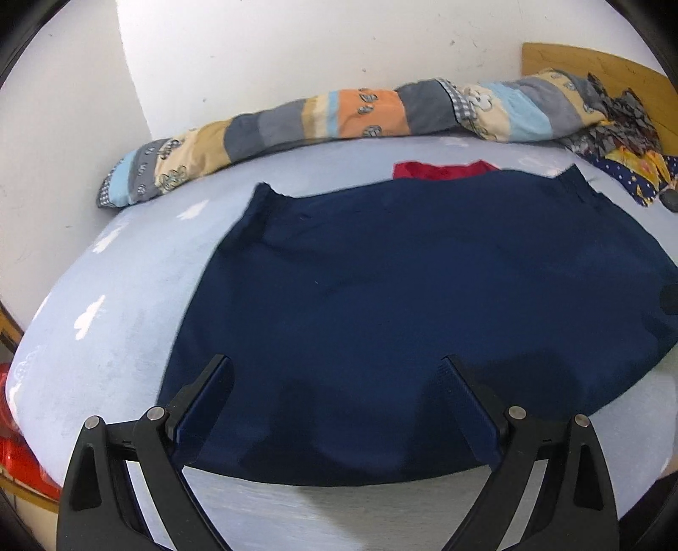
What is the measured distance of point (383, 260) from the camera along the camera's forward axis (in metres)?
0.227

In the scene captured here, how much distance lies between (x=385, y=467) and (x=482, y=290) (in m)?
0.142

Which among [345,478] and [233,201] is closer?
[345,478]

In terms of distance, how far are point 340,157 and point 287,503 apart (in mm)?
547

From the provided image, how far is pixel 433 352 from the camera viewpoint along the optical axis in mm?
155

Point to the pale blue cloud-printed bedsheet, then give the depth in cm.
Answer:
(126, 304), 27.2 cm

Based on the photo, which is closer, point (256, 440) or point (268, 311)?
point (256, 440)

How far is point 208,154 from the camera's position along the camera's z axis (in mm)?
603

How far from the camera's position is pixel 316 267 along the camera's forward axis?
0.236m

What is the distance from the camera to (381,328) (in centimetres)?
17.8

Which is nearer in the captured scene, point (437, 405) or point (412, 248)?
point (437, 405)

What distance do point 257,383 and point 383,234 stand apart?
0.590 feet

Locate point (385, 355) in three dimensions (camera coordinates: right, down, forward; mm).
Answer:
(31, 45, 162)

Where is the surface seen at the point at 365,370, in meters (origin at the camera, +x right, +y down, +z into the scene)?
(0.017, 0.053, 0.157)

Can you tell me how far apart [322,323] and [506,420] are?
0.476 feet

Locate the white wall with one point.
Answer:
[296,47]

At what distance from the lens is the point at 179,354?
176mm

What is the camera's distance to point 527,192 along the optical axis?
0.249m

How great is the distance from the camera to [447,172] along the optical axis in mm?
326

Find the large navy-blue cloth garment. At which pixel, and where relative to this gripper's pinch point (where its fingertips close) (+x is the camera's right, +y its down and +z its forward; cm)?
(403, 288), offset (5.1, -3.2, 6.9)

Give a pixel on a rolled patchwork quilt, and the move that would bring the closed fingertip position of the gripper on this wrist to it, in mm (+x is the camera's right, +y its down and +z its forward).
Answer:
(339,118), offset (5, -441, 414)
